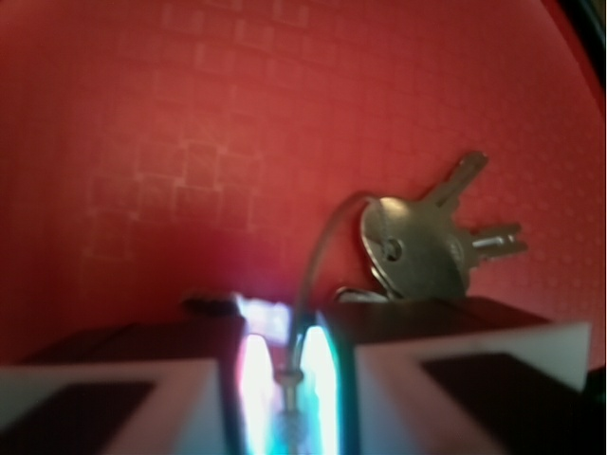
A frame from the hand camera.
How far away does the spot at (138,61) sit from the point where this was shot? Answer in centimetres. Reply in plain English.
The z-distance from the camera to the spot at (138,61) is 6.2 centimetres.
